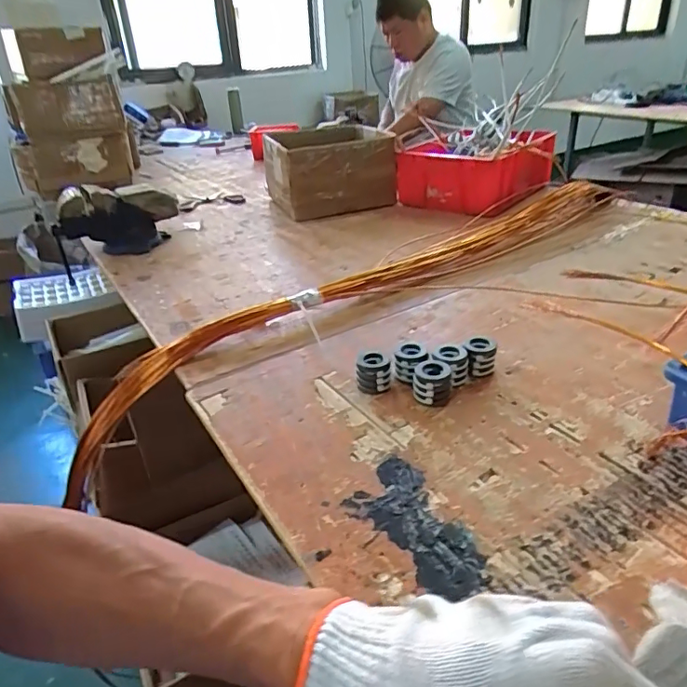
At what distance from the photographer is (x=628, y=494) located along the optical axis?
1.800 feet

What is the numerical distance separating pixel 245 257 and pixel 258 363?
50.9 centimetres

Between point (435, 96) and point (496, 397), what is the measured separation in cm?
183.9

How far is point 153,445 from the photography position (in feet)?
3.386

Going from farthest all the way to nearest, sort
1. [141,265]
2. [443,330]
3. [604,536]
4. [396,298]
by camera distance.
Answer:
[141,265]
[396,298]
[443,330]
[604,536]

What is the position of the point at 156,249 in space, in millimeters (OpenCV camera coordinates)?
(-465, -233, 1322)

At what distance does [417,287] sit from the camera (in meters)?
1.025

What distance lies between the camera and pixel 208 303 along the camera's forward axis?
1023mm

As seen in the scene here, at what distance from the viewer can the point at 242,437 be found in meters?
0.665

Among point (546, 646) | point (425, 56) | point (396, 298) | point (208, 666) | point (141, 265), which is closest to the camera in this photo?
point (546, 646)

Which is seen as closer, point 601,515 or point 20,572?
point 20,572

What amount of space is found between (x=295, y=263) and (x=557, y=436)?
2.348ft

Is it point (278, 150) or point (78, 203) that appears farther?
point (278, 150)

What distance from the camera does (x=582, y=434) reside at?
0.634 meters

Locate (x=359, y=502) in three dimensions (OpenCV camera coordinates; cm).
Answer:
(1.7, 16.6, 55.6)

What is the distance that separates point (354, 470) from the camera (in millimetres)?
599

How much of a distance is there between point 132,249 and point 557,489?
3.873 feet

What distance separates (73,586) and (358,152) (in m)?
1.389

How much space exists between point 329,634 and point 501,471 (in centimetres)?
36.9

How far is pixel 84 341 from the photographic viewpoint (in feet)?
5.312

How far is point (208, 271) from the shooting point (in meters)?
1.201

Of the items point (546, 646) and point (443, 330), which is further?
point (443, 330)

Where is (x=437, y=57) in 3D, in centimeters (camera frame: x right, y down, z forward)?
(41.7, -126.3, 234.0)
